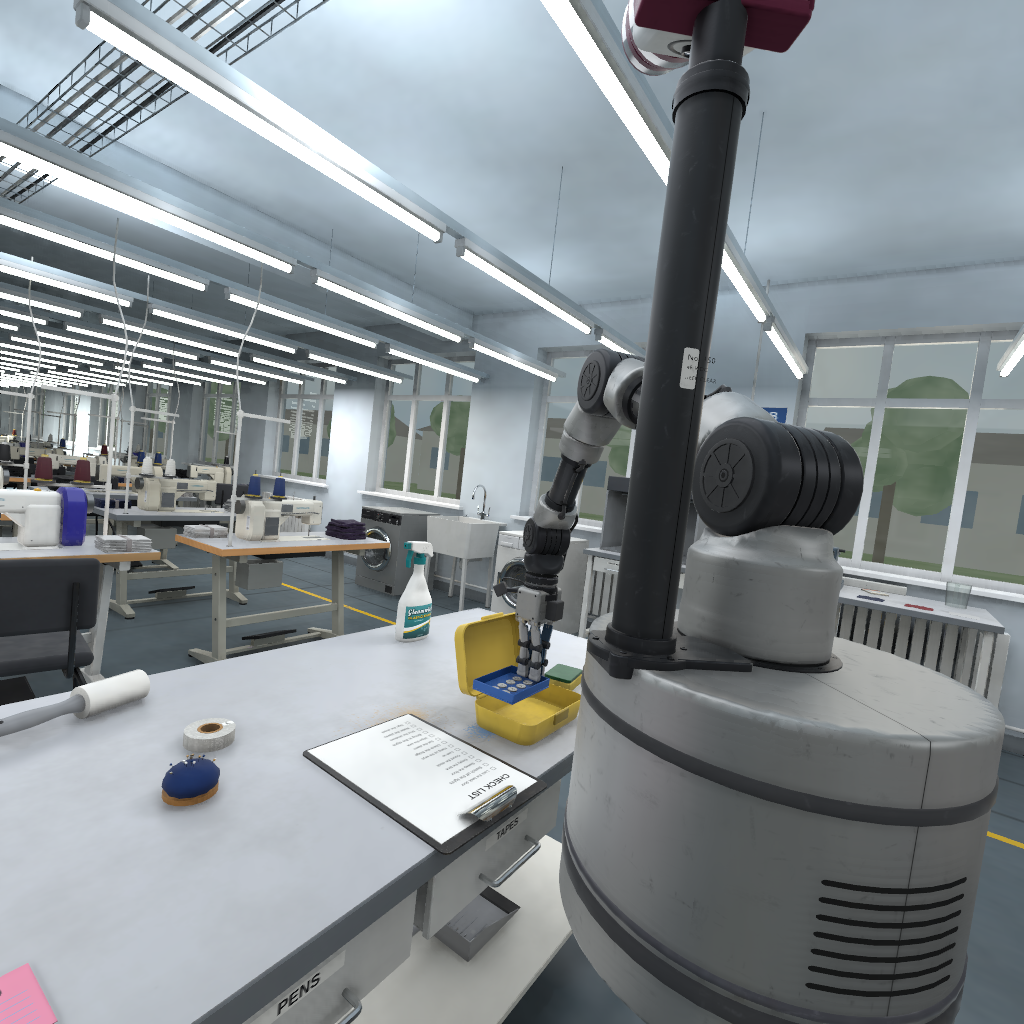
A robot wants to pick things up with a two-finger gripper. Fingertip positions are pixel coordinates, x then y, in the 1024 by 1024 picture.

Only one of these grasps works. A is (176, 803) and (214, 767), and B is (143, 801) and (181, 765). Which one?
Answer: A

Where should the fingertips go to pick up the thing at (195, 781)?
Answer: [[155, 790], [224, 781]]

